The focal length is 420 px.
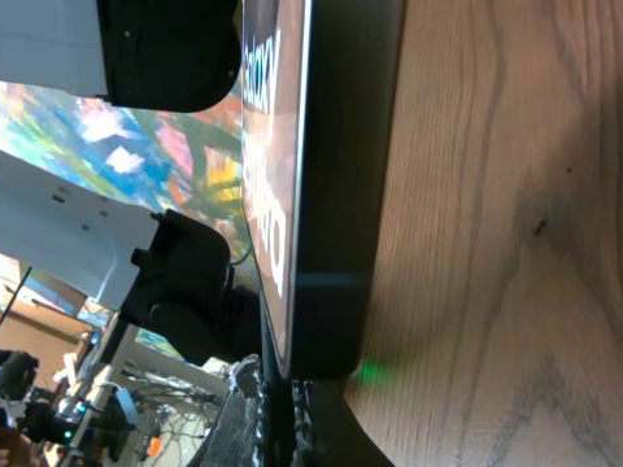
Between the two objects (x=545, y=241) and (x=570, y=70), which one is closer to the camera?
(x=545, y=241)

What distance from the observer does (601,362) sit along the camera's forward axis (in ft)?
0.616

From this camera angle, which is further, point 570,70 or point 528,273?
point 570,70

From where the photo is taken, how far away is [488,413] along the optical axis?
0.713 ft

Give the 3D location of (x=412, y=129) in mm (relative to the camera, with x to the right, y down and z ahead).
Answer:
(98, -103, 427)

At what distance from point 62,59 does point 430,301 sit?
0.831 ft

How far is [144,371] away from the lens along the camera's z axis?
134.5 cm

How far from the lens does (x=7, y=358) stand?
921 mm

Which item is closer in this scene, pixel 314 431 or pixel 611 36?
pixel 314 431

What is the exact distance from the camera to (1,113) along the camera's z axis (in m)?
1.153

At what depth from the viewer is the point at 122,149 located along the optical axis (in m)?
1.168

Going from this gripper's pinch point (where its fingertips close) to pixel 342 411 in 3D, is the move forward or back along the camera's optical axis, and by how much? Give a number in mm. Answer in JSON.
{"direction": "back", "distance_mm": 25}

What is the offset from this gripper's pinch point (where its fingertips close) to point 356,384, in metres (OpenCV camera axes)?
(0.042, 0.076, 0.218)

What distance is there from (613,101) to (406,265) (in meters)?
0.158

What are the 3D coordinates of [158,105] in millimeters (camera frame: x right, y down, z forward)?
(-73, -61, 194)

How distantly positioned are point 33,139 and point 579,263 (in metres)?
1.450

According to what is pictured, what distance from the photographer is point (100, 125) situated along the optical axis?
1.107 m

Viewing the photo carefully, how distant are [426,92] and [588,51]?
0.556 ft

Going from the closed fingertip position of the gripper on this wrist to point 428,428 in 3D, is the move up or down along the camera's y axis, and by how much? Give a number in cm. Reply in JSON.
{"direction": "down", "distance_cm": 7.4}

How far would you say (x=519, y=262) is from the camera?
24.6 centimetres

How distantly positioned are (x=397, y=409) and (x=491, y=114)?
0.736 ft

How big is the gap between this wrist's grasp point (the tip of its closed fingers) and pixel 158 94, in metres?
0.151

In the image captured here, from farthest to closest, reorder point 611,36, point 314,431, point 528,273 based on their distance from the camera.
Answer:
point 611,36
point 528,273
point 314,431

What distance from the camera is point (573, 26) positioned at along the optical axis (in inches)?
11.91

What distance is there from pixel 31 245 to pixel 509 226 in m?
0.295

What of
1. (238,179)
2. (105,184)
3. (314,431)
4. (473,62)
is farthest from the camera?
(105,184)

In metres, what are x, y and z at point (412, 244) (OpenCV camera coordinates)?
(0.077, 0.009, 0.337)
